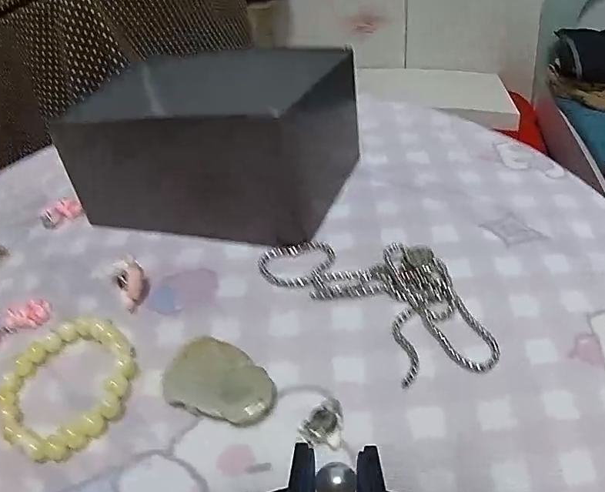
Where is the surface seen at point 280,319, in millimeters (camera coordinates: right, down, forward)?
(-9, 29, 188)

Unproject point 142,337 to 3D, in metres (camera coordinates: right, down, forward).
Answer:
(-0.069, 0.037, 0.192)

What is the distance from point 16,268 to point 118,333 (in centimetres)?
11.4

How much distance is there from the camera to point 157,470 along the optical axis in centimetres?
14.3

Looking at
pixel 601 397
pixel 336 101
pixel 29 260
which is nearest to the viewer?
pixel 601 397

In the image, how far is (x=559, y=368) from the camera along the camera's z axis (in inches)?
6.00

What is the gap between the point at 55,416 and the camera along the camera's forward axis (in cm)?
16.5

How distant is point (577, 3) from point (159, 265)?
132.2cm

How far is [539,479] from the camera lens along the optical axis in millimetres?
122

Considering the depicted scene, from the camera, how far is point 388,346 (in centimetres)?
17.1

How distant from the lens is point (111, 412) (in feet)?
0.523

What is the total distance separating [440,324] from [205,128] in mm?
123

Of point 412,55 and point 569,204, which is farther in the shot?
point 412,55

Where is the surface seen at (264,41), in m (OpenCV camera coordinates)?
(-0.111, -0.578, 1.252)

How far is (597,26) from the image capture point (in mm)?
1046

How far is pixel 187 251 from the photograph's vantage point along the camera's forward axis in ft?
0.761

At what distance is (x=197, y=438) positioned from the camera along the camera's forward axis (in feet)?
0.496

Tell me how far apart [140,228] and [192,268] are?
52 millimetres

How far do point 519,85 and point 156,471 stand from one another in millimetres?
1417

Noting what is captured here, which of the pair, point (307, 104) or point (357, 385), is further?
point (307, 104)

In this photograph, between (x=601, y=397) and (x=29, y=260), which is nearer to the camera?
(x=601, y=397)

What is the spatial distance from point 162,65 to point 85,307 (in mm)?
153

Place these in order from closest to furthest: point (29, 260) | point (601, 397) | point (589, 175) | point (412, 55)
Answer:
point (601, 397) → point (29, 260) → point (589, 175) → point (412, 55)
